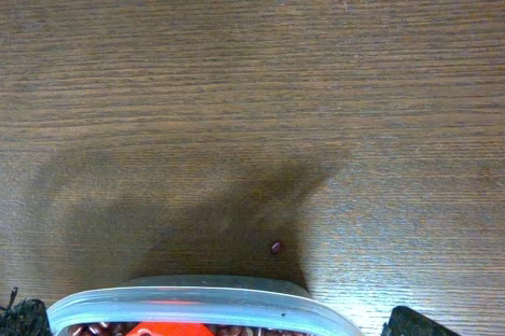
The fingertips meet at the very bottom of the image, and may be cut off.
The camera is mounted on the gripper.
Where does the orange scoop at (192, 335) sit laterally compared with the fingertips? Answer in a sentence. The left/right displacement of the orange scoop at (192, 335) relative to the tool tip is 1.3 centimeters left.
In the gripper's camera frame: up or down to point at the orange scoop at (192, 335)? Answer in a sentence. In the camera picture, the jaws need to travel toward the orange scoop at (192, 335) by going down.
